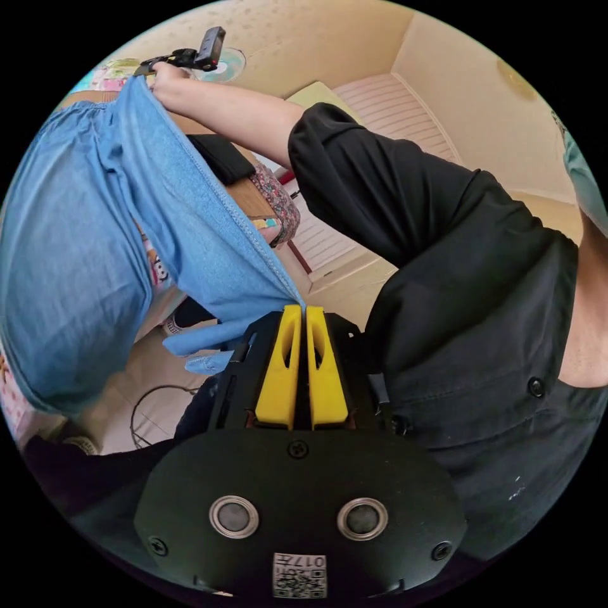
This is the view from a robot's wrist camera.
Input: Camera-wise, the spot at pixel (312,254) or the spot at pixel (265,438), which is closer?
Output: spot at pixel (265,438)
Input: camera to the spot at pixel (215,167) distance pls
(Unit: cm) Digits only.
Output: 45.4
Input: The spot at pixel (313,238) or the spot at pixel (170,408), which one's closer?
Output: spot at pixel (170,408)
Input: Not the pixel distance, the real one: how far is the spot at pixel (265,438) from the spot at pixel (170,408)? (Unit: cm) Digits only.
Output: 89.9
